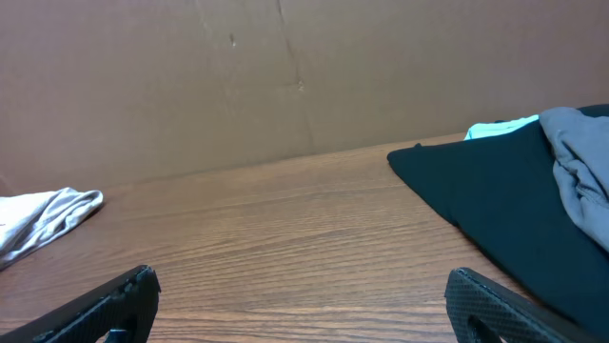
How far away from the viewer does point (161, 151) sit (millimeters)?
Maybe 697 mm.
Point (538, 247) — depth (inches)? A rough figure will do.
About 11 in.
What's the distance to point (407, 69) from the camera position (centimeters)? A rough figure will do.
56 cm.
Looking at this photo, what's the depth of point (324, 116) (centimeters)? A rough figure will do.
Estimated at 62 cm.
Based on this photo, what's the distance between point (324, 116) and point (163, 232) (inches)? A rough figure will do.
~14 in
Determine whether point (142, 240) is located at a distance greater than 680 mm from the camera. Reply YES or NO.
NO.
